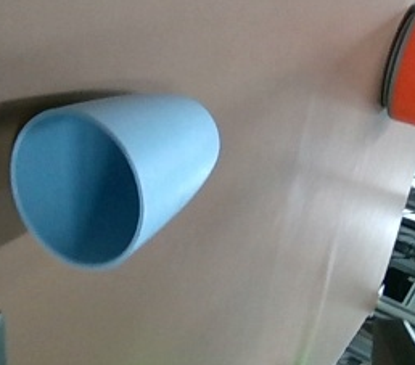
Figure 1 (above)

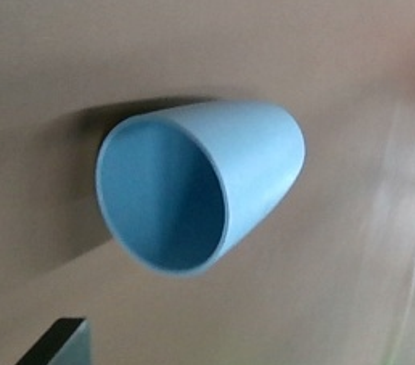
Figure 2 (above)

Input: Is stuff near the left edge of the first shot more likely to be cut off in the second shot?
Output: No.
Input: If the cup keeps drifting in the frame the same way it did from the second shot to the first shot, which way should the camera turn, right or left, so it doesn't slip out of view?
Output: Left.
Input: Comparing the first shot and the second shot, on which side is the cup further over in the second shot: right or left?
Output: Right.
